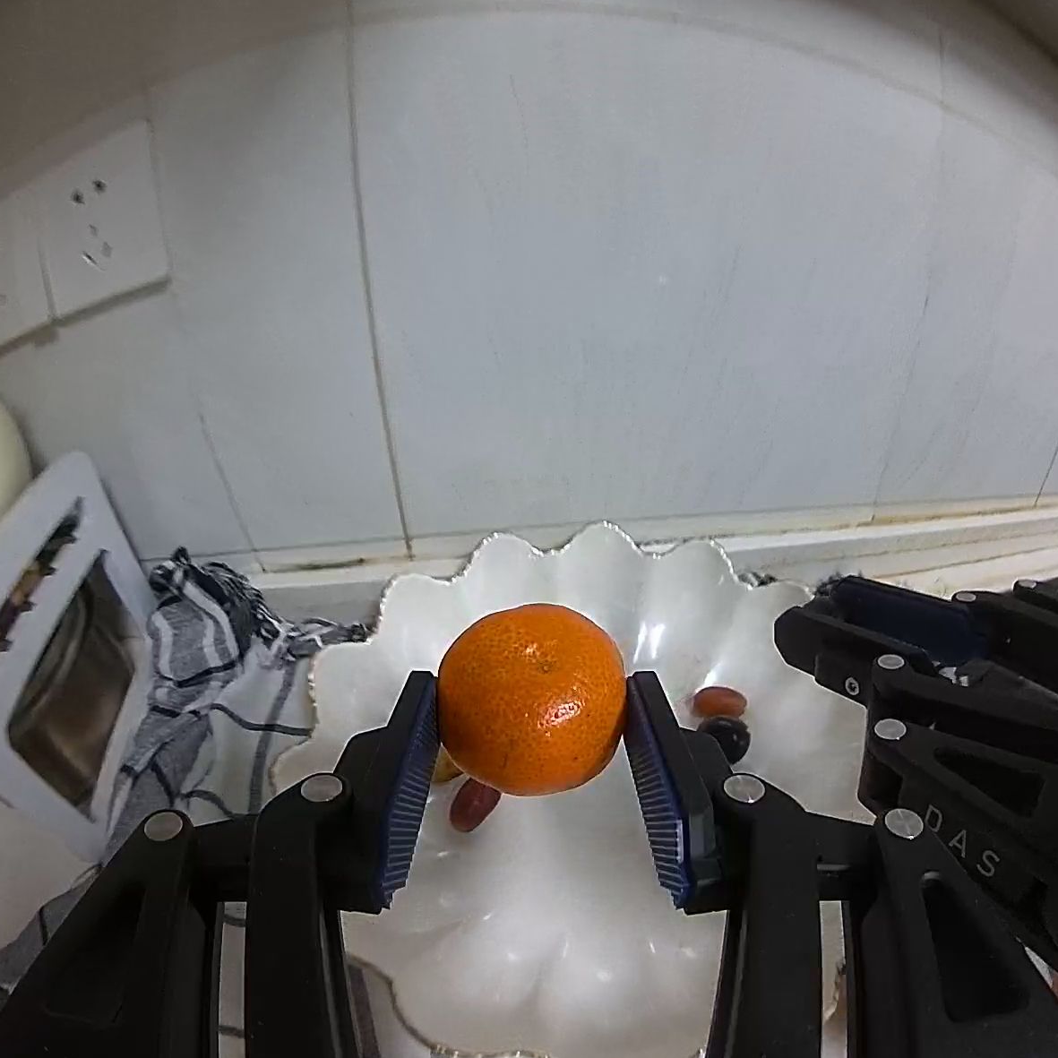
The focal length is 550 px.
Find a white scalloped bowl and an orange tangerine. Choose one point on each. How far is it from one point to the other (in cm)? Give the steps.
White scalloped bowl: at (565, 949), depth ≈ 19.0 cm
Orange tangerine: at (534, 698), depth ≈ 10.5 cm
Offset in the image plane ≈ 14.4 cm
Depth offset = 19.0 − 10.5 = 8.5 cm
Distance = √(offset in the image plane² + depth offset²) = √(14.4² + 8.5²) = 16.7 cm
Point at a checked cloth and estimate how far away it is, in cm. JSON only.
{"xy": [198, 662], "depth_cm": 28.0}
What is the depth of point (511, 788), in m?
0.107
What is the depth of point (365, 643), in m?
0.262
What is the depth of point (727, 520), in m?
0.353
